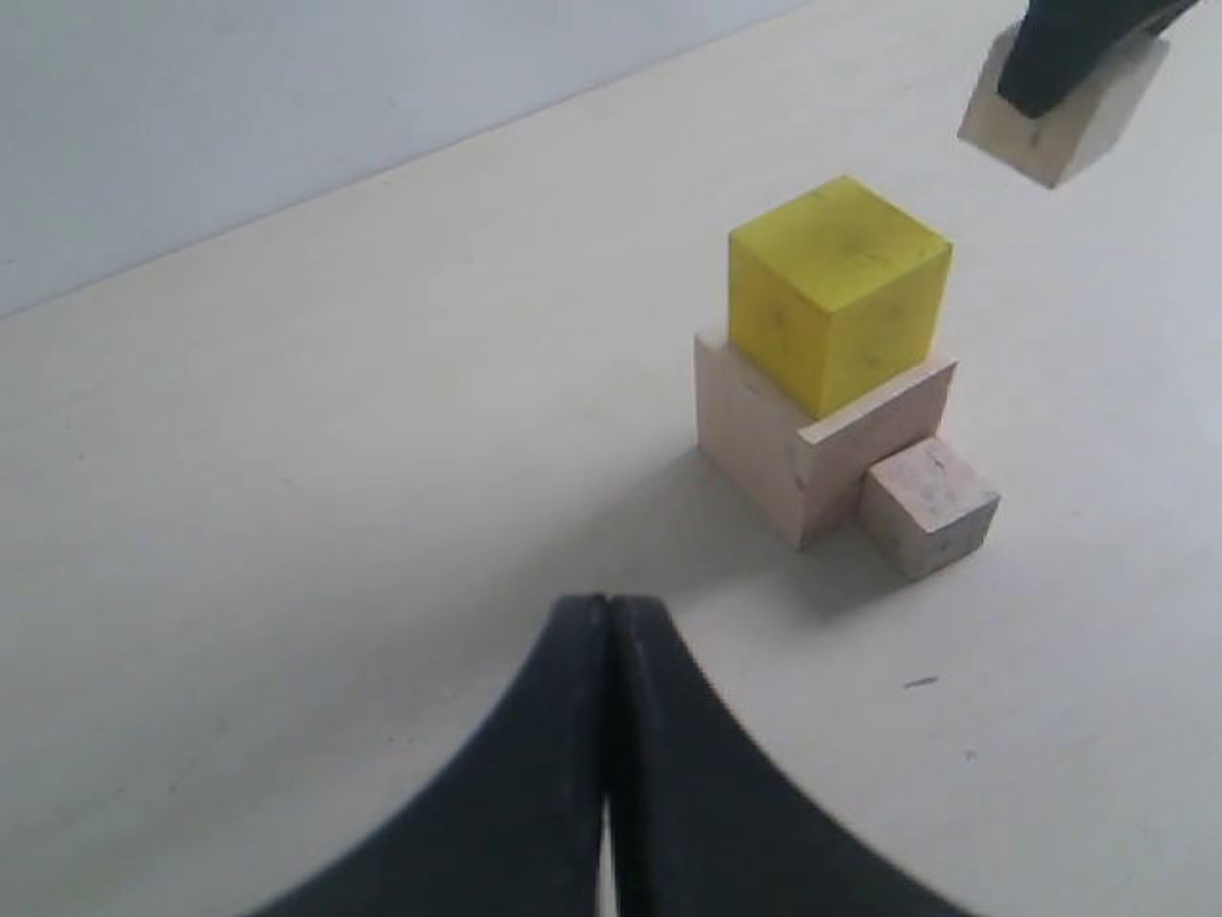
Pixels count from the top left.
Q: How wide does the hand have to open to take the yellow cube near (837, 277), in centimeters? Just the number.
A: 9.1
Q: Is the tiny wood cube near (927, 511)'s width under 4 centimetres? True or false?
A: False.
